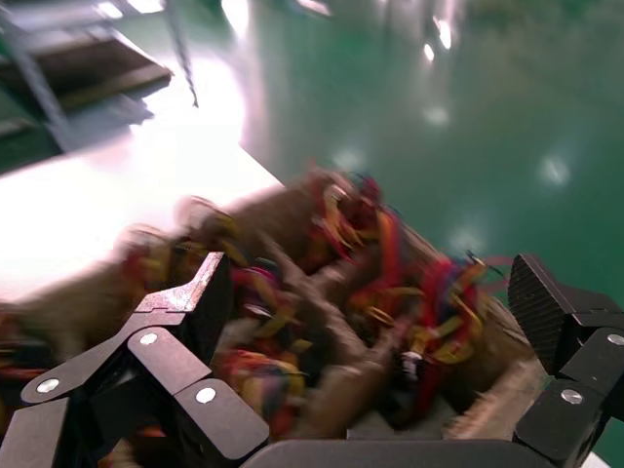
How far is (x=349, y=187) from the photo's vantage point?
0.385 meters

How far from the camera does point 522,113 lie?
203.9 cm

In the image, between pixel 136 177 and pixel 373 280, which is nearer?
pixel 373 280

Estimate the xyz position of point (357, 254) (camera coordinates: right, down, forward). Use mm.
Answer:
(39, 18, 362)

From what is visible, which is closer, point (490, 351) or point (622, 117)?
point (490, 351)

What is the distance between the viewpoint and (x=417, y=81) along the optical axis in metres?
2.325

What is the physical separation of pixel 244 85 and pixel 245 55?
42.3cm

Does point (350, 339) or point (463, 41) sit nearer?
point (350, 339)

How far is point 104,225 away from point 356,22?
2.744 m

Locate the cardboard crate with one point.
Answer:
[345, 390]

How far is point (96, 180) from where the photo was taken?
2.840ft

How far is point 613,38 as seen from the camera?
258.3 cm

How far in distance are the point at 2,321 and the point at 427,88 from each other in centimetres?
227.3

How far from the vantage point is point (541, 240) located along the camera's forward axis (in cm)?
145.6

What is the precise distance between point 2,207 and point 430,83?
2074 millimetres

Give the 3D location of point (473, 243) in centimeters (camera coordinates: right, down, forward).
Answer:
(57.3, 3.3, 146.9)

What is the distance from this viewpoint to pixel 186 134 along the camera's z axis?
968mm

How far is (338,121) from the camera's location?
209.3cm
